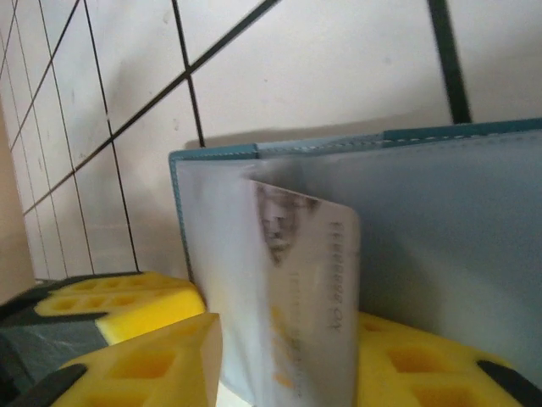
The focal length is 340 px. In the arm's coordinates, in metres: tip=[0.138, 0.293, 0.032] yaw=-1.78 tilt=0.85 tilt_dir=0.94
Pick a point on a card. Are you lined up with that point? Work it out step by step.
Card: at (309, 289)
Where the gripper would land if lowered vertically: (328, 304)
Gap right in the image ~ 0.015 m, after correcting for the viewing angle (in raw pixels, the point is left of the landing spot)
Gap up in the image ~ 0.017 m
Image right, in the arm's axes = (cos(yaw), sin(yaw)) = (cos(-1.78), sin(-1.78)) = (-0.208, -0.978)
Image up, in the arm's axes = (-sin(yaw), cos(yaw)) = (0.978, -0.208)
Move = gap right * image right + gap up * image up = 0.015 * (-0.208, -0.978) + 0.017 * (0.978, -0.208) = (0.014, -0.018) m
New position = tip + move = (0.138, 0.293) + (0.014, -0.018) = (0.152, 0.275) m
Length of the move = sqrt(0.014**2 + (-0.018)**2) = 0.023 m
Lined up (within 0.02 m)? 0.023 >= 0.02, so no
